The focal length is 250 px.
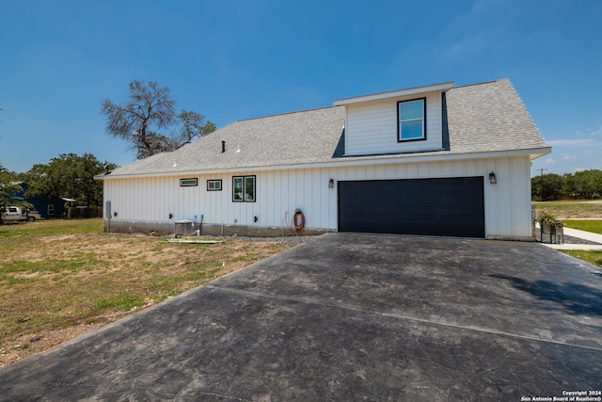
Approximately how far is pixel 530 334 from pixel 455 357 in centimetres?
93

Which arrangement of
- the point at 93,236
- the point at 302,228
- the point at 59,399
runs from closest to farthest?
1. the point at 59,399
2. the point at 302,228
3. the point at 93,236

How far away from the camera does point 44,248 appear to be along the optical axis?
8.81m

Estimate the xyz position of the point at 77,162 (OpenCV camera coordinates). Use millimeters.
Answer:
(-25248, -4359, 27719)

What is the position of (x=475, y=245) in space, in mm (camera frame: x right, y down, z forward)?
(4477, 1134, 6293)

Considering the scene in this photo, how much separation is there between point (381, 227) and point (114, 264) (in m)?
7.82

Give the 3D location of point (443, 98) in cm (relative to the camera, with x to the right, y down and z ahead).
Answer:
(545, -392, 938)

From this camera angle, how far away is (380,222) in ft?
27.5

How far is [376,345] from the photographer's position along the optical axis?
2.07m

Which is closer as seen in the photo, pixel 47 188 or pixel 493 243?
pixel 493 243

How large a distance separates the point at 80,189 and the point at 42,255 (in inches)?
1023

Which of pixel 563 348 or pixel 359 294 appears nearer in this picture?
pixel 563 348

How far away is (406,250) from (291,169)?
5.37 metres

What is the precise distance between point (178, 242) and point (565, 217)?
76.2 feet

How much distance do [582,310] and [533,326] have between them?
971 mm

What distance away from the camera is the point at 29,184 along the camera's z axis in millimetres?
25266

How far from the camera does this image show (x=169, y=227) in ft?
38.8

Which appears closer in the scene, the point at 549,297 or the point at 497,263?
the point at 549,297

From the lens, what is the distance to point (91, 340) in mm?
2355

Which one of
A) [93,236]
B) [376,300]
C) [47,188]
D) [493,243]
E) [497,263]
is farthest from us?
[47,188]

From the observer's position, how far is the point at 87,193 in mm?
27938

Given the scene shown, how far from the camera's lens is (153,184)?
12.3 meters

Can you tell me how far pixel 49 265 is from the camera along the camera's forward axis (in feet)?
20.3
